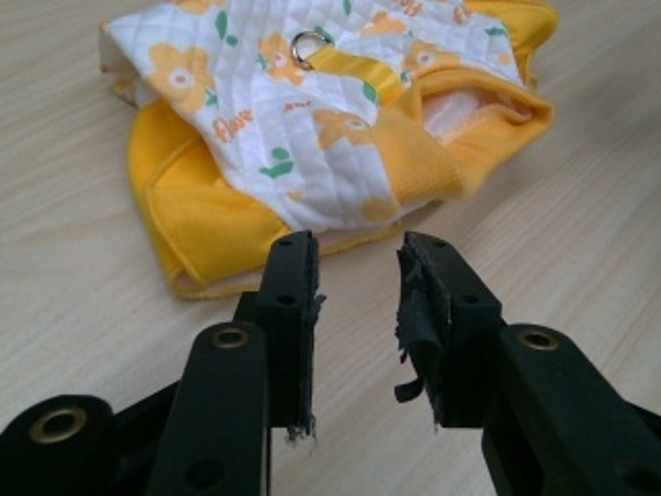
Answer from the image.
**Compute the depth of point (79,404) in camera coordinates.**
0.060 m

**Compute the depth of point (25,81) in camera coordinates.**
0.206 m

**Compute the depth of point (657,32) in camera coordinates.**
0.343 m

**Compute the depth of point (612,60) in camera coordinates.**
0.310 m

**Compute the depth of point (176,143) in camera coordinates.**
0.176 m

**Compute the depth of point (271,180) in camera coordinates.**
0.165 m

